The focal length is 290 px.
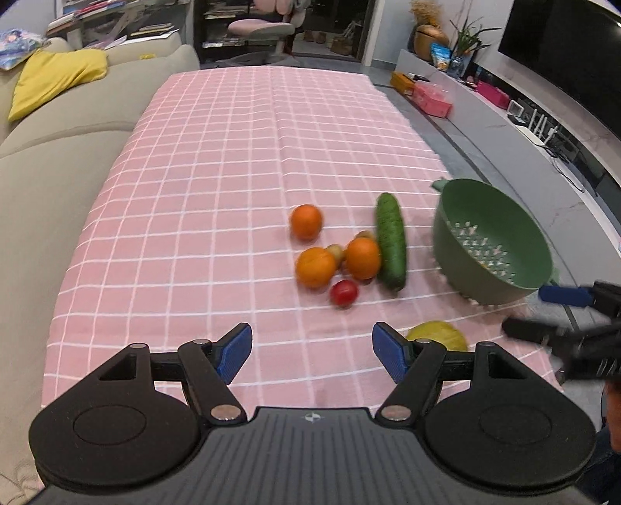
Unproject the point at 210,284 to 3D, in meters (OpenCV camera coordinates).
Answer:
(-0.115, 0.027, 0.301)

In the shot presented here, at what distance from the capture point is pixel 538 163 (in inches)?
44.77

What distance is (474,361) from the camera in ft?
0.262

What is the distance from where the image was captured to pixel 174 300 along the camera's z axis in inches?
11.07

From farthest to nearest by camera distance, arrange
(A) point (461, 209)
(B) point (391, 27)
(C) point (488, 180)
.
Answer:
(B) point (391, 27), (C) point (488, 180), (A) point (461, 209)

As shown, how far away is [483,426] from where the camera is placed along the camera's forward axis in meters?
0.049

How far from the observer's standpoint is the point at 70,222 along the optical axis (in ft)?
1.091

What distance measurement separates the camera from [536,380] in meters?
0.060

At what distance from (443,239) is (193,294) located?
0.286 metres

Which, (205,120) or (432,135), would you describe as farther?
(432,135)

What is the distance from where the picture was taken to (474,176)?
52.61 inches

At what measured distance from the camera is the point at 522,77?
4.085 ft

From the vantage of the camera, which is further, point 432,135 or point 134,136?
point 432,135

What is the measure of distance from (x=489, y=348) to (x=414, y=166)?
0.495 m

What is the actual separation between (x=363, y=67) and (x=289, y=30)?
1.038 meters

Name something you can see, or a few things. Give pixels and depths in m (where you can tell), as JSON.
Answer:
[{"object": "cucumber", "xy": [390, 241], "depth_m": 0.332}, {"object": "green colander", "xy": [516, 280]}, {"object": "beige sofa", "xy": [58, 163]}, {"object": "yellow cushion", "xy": [54, 78]}, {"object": "pink office chair", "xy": [260, 28], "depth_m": 1.488}, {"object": "red tomato", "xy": [344, 293], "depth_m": 0.296}]

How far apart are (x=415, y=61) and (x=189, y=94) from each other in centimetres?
226.5

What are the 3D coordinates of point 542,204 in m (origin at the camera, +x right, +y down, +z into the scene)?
(1.189, -0.283, 1.159)
